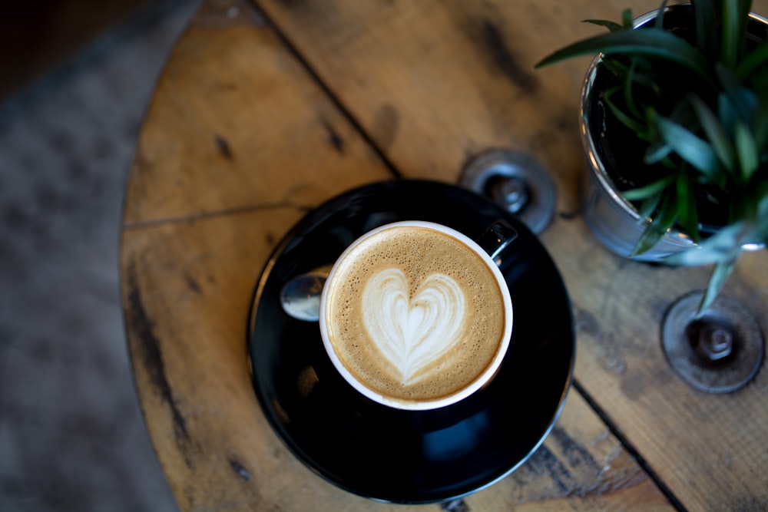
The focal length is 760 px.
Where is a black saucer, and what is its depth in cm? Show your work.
Pixel: (389, 431)
Endpoints: (251, 316), (562, 404)
Span in pixels = √((562 - 251)² + (404 - 316)²) = 323 px
Physical span ≈ 15.6 cm
Depth = focal length × physical span / span in pixels = 760 × 15.6 / 323 = 36.7 cm
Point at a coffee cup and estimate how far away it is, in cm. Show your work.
Pixel: (418, 314)
Endpoints: (337, 369), (515, 236)
Span in pixels = √((515 - 337)² + (369 - 236)²) = 222 px
Physical span ≈ 10.3 cm
Depth = focal length × physical span / span in pixels = 760 × 10.3 / 222 = 35.3 cm
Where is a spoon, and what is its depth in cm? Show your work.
Pixel: (304, 295)
Endpoints: (292, 316), (321, 267)
Span in pixels = √((321 - 292)² + (316 - 267)²) = 57 px
Physical span ≈ 2.8 cm
Depth = focal length × physical span / span in pixels = 760 × 2.8 / 57 = 37.3 cm
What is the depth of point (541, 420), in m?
0.36
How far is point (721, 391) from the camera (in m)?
0.38
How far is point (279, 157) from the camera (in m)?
0.42
